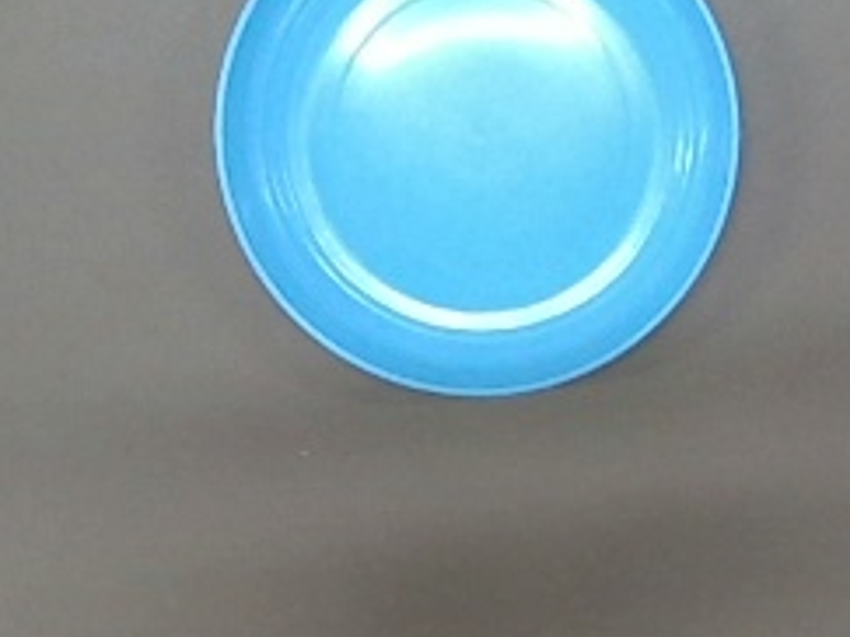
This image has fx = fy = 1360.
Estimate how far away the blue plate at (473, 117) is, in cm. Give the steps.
Physical size ≈ 19.7 cm
Edge pixels: (218, 131), (736, 131)
Size in pixels = 736 - 218 = 518 px
Depth = focal length × physical size / size in pixels = 1360 × 19.7 / 518 = 51.7 cm
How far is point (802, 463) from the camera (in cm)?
55.4
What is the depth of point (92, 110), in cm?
53.4
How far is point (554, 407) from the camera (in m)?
0.552
